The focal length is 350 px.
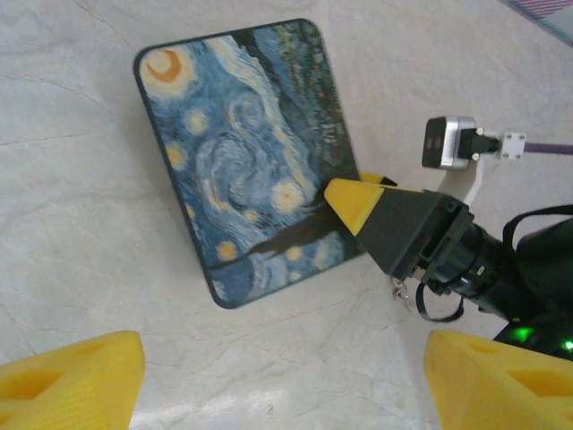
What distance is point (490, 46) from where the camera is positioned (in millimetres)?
505

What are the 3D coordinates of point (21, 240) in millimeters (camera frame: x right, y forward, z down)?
(-180, 241, 17)

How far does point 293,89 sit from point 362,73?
181mm

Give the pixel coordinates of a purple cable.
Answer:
(545, 148)

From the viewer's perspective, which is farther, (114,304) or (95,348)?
(114,304)

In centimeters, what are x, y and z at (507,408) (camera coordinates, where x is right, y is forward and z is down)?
(4.0, 6.1, 3.4)

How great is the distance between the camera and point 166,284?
287 millimetres

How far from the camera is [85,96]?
0.852ft

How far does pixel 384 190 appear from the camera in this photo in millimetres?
218

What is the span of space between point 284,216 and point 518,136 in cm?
18.4

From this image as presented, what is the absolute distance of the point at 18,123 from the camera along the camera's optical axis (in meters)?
0.24

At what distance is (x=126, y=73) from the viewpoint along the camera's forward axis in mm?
273

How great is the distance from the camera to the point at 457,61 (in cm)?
46.8

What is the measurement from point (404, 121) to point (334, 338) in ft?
0.86

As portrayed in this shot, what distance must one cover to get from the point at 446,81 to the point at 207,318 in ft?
1.36

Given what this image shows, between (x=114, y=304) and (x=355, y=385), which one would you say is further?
(x=355, y=385)

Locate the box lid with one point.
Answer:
(236,153)

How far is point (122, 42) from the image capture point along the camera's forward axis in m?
0.27

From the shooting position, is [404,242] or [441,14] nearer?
[404,242]
